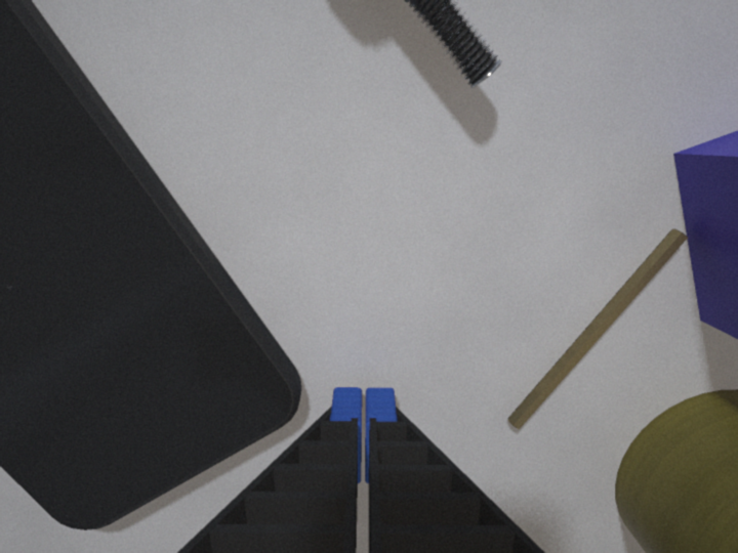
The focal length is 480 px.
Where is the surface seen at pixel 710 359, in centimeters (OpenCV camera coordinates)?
(9.4, 2.3, 13.2)

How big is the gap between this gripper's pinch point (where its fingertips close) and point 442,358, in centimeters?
2.6

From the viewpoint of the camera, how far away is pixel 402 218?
0.116m

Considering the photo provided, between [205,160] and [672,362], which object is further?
[672,362]

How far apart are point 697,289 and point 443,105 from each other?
0.082m

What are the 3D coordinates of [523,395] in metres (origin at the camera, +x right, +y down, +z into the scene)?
(0.042, 0.033, 0.132)

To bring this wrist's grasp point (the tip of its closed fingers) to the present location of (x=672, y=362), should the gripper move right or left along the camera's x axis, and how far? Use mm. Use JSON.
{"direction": "right", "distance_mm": 85}

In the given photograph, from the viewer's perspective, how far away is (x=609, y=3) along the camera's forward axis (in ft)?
0.347

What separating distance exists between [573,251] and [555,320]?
0.061ft

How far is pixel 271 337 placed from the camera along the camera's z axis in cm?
11.9

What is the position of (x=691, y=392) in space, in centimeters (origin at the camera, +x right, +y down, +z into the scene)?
(9.1, 3.3, 13.5)

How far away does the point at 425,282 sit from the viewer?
12.1 cm

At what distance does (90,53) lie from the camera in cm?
10.2

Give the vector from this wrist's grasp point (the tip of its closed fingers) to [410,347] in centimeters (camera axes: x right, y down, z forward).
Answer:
(1.2, -1.8, -0.1)

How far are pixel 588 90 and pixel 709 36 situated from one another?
29mm

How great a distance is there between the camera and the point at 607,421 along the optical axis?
0.136m

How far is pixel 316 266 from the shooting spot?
0.118 meters

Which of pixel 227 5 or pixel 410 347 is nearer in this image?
pixel 227 5

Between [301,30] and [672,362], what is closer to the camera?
[301,30]

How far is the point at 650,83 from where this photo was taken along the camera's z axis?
0.364ft

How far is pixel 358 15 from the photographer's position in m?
0.103

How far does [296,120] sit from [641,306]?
10.0 centimetres

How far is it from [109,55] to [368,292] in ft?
0.255

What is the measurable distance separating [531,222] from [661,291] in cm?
4.1
